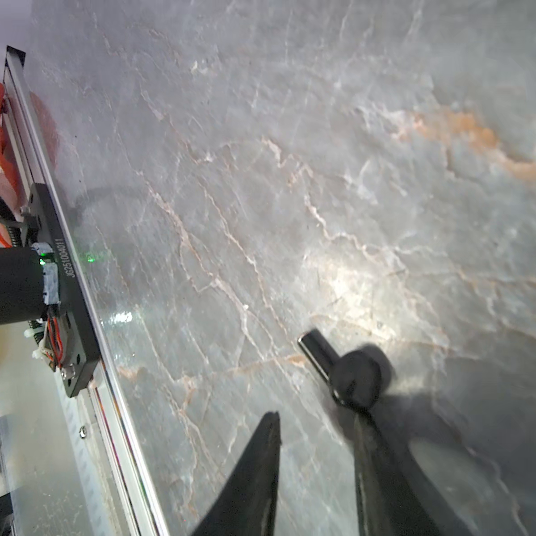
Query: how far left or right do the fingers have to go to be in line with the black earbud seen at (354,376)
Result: For the black earbud seen at (354,376): 12 mm right.
